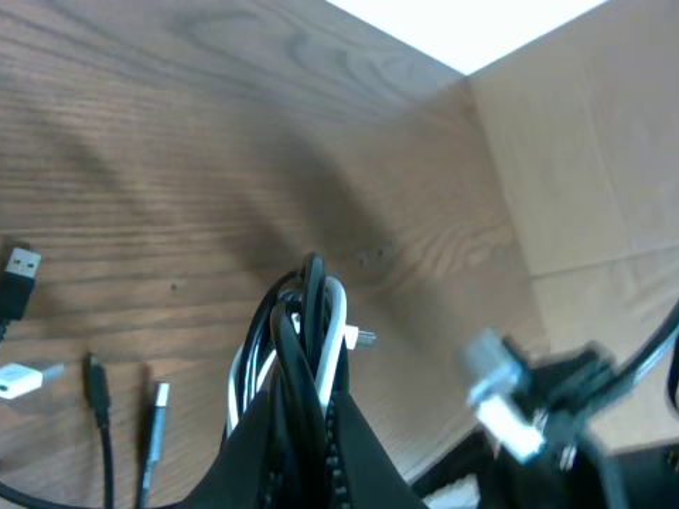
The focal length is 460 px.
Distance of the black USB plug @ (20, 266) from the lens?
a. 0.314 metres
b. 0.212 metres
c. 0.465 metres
b.

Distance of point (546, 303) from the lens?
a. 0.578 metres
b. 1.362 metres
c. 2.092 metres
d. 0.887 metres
d.

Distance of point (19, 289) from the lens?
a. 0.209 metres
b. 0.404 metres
a.

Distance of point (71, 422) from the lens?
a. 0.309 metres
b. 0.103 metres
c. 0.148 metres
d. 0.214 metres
d.

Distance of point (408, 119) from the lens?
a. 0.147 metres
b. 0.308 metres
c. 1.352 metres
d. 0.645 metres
d.

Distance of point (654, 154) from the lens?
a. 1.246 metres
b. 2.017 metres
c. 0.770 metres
c.

